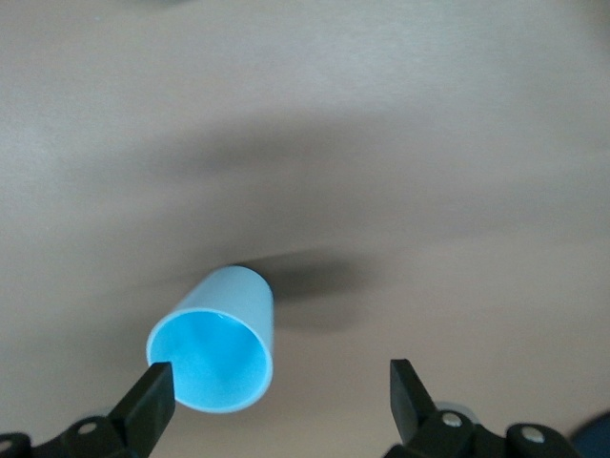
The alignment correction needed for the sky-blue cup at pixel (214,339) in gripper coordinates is 5.8 cm left and 3.6 cm down.
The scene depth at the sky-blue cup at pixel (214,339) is 27.8 cm.
